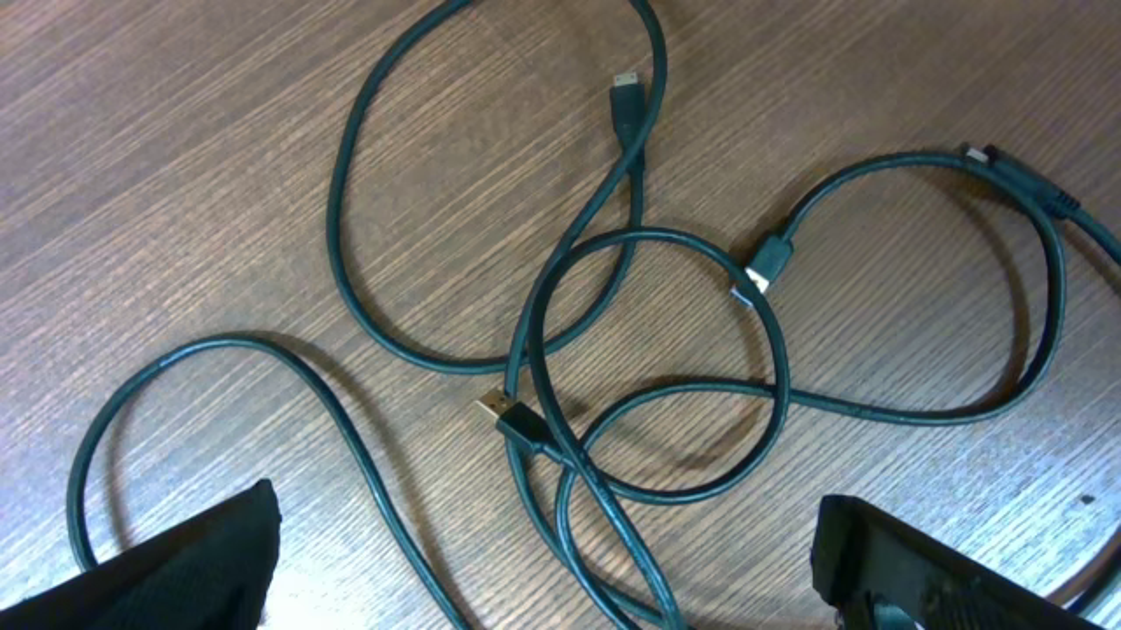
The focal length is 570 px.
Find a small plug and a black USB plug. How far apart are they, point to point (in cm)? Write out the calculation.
Small plug: pixel (1053, 198), depth ≈ 24.4 cm
Black USB plug: pixel (627, 93), depth ≈ 25.3 cm
Gap in the image plane ≈ 19.0 cm
Depth gap = 25.3 - 24.4 = 0.9 cm
Straight-line distance = sqrt(gap in the image plane^2 + depth gap^2) = sqrt(19.0^2 + 0.9^2) = 19.0 cm
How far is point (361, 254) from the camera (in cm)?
25.1
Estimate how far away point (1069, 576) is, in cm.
22.8
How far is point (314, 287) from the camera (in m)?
0.249
